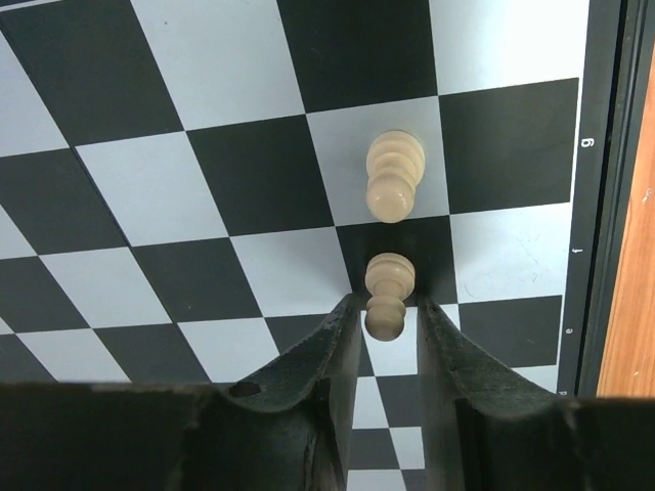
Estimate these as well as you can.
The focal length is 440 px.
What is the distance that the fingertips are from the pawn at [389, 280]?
0.015m.
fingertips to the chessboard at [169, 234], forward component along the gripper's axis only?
0.014m.
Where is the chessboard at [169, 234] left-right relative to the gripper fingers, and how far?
Left by 0.072m.
